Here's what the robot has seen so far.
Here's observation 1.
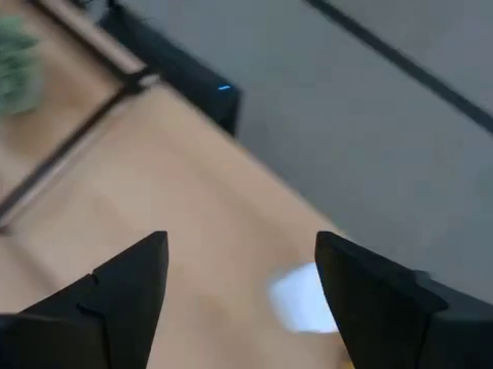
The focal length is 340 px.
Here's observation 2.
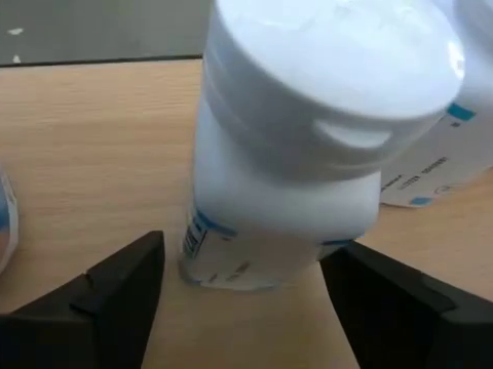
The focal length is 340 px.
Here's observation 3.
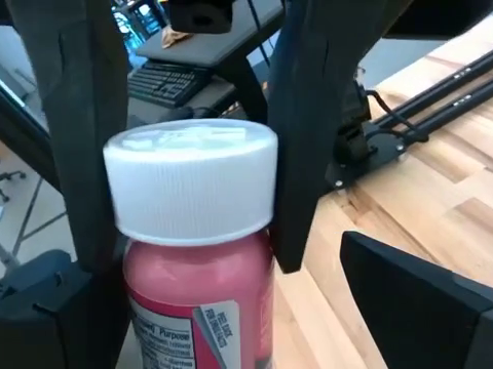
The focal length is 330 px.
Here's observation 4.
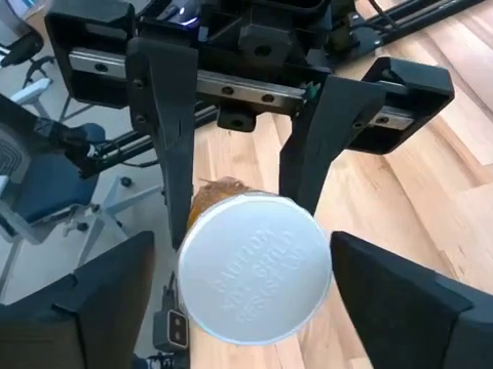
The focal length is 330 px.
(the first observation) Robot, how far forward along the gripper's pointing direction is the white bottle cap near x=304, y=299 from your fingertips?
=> 13.7 centimetres
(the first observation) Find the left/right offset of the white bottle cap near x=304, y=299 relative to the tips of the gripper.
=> right by 6.6 centimetres
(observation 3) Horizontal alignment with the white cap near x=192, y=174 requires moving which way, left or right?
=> left
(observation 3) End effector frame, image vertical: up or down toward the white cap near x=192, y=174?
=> up
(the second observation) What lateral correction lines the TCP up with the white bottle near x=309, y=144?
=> right by 0.3 centimetres
